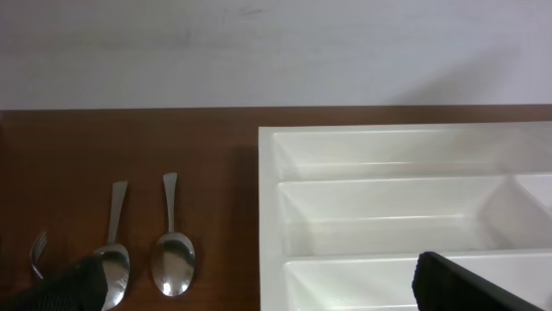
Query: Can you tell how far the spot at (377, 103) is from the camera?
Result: about 627 mm
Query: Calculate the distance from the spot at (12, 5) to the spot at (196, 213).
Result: about 511 mm
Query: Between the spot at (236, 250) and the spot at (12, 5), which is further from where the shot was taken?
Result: the spot at (12, 5)
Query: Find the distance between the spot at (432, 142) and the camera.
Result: about 441 mm
